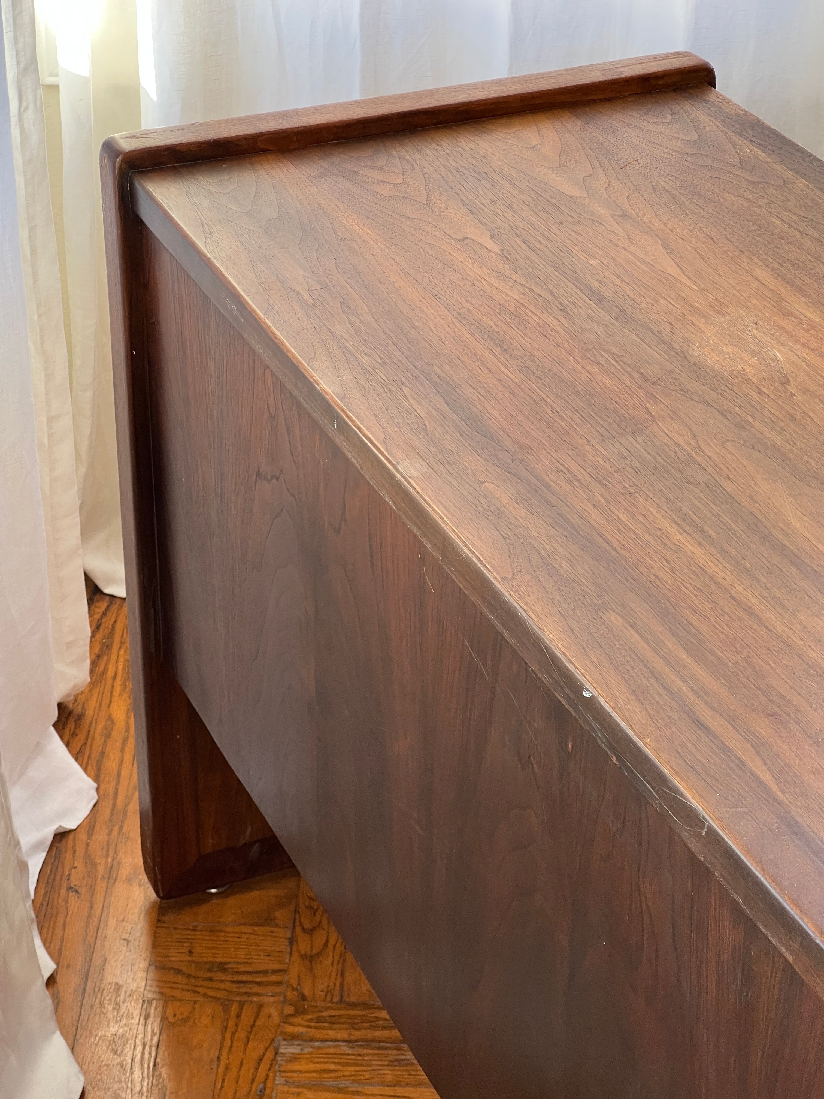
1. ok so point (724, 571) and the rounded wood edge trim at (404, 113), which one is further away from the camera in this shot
rounded wood edge trim at (404, 113)
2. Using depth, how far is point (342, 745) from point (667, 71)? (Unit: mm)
765
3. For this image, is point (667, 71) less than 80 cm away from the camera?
no
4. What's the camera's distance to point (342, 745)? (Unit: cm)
180.1
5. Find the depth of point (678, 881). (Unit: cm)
143.6
